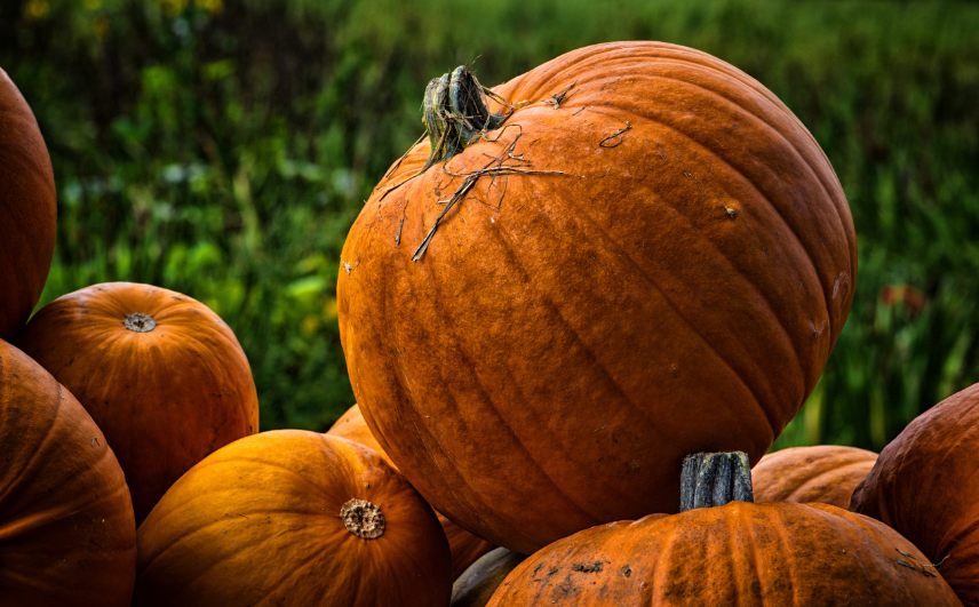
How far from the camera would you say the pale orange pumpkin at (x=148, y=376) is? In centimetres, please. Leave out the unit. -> 81.5
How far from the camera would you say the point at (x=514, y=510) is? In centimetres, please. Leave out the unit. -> 77.6
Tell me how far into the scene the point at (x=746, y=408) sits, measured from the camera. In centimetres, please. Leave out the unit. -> 73.8
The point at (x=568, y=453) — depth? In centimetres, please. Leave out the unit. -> 73.8
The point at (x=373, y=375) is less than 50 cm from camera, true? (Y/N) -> N
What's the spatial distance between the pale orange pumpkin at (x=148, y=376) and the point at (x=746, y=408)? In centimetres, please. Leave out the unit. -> 41.7
